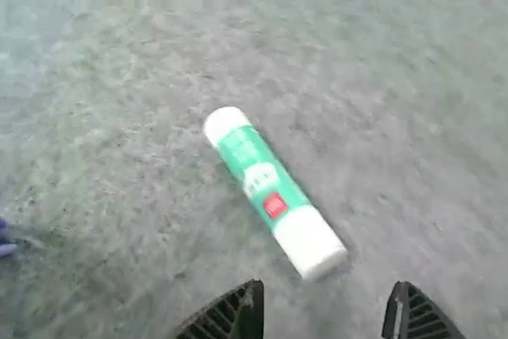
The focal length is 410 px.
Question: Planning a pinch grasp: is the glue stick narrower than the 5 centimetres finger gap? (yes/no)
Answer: yes

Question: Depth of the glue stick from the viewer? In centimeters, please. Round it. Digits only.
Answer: 16

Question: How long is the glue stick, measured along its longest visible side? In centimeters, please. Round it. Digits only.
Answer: 9

